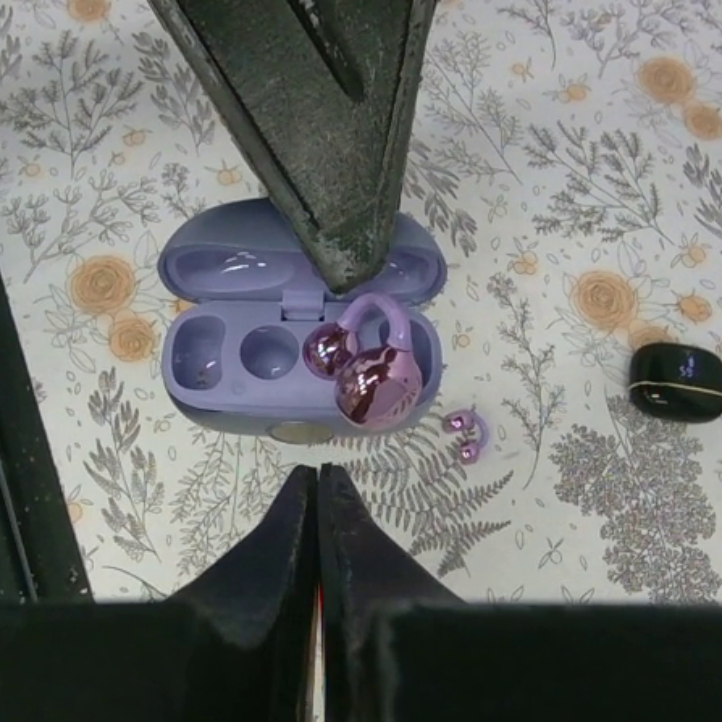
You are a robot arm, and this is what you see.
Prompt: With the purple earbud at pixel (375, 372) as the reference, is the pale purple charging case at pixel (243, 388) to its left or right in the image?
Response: Left.

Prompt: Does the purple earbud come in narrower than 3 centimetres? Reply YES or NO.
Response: YES.

